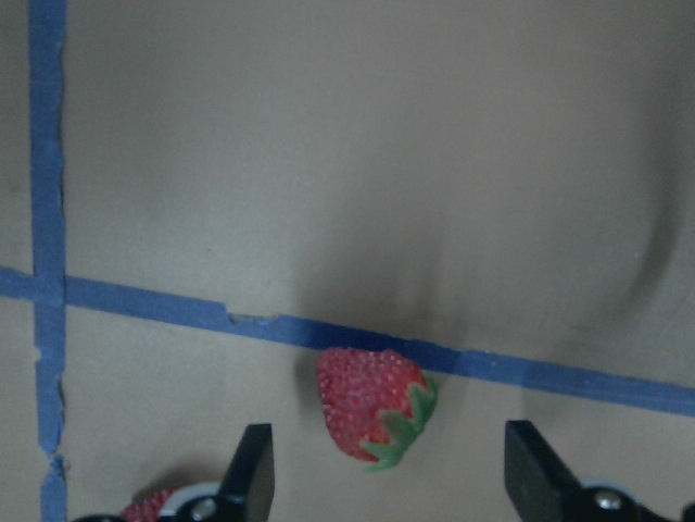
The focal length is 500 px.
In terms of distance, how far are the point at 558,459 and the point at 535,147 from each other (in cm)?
8.0

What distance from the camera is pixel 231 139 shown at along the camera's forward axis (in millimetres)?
136

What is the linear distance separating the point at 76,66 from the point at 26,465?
136mm

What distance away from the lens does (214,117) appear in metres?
0.134

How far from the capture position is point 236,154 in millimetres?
137

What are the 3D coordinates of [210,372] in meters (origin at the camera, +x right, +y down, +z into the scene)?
(-0.044, 0.035, 0.160)

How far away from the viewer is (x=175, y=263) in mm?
148

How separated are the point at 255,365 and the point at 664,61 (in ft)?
0.458

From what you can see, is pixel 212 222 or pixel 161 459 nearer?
pixel 212 222

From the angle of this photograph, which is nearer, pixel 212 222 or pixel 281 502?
pixel 212 222

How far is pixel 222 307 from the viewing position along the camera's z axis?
0.499ft

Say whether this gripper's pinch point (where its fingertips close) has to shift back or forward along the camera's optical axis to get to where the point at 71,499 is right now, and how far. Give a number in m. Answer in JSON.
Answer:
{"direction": "forward", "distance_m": 0.019}

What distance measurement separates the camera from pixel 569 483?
11.5 centimetres

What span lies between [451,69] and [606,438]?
12.4cm

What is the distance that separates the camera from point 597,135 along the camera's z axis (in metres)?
0.131

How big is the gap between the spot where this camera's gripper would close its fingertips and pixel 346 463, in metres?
0.018

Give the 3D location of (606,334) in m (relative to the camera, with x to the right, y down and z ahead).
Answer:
(0.076, 0.021, 0.149)

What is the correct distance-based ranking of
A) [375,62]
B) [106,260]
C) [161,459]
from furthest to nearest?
[161,459], [106,260], [375,62]

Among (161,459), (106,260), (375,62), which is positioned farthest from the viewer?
(161,459)

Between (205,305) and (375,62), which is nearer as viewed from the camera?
(375,62)

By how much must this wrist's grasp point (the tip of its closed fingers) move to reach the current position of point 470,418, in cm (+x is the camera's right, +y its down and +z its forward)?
(2.7, -0.8, 0.0)

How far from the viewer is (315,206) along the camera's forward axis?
0.141 m

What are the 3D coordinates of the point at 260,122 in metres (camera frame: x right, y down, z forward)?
(-0.024, -0.037, 0.134)

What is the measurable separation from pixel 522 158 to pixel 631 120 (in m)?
0.028

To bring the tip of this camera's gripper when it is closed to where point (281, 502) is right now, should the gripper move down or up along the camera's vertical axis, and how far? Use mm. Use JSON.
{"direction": "down", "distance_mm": 26}

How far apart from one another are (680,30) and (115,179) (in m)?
0.151

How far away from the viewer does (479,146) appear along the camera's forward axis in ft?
0.438
